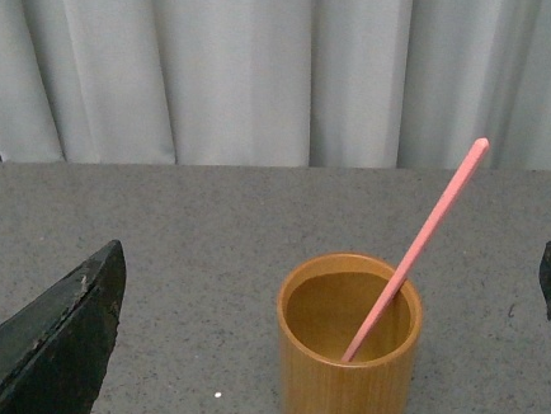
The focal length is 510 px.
Compute the distance from the fingertips to the cup located at (333, 400).
21.0 cm

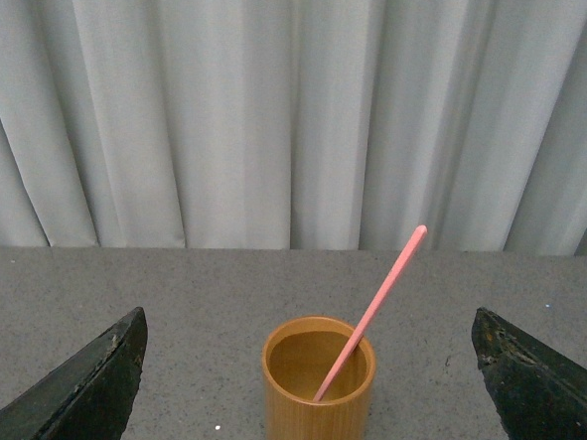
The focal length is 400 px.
Compute the distance from the fingertips to the cup located at (307, 432).
21.0 cm

